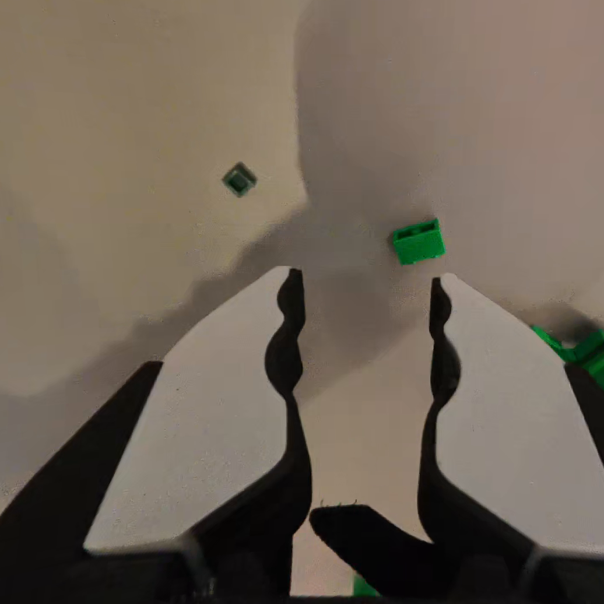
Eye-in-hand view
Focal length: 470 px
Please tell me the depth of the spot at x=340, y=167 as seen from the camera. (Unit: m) 0.151 m
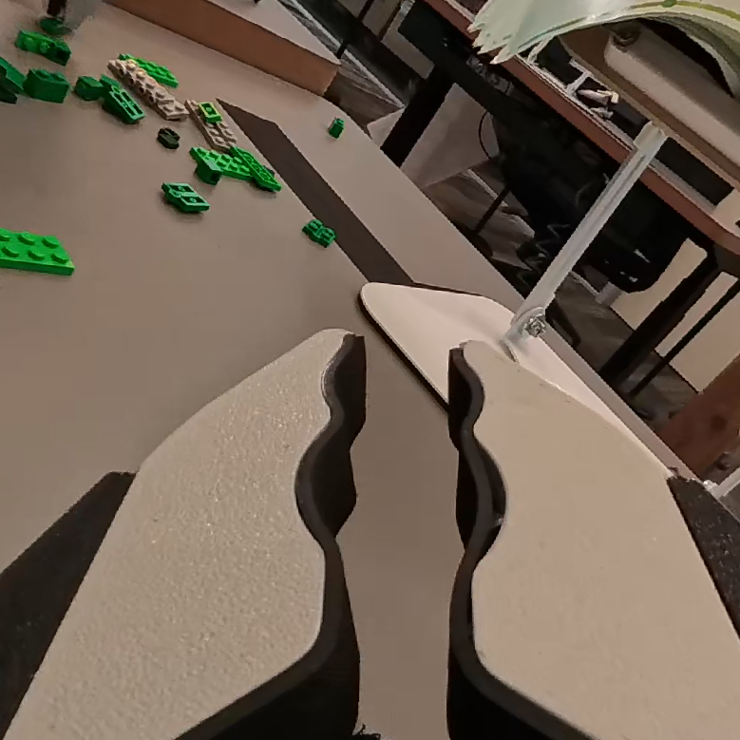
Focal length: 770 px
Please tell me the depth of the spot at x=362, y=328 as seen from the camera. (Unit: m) 0.365 m
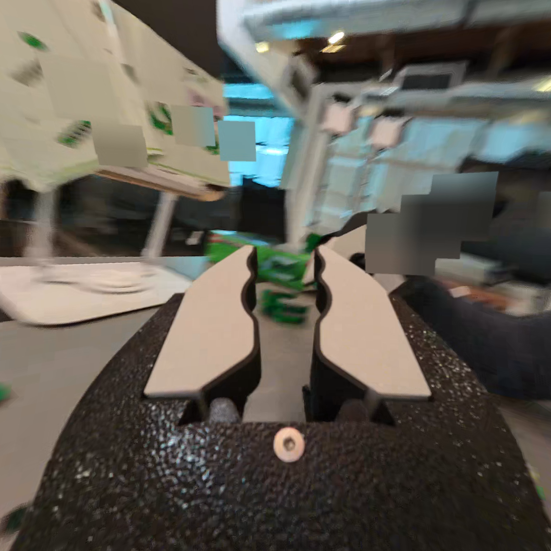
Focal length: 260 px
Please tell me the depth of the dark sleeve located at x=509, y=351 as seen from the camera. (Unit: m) 0.297 m
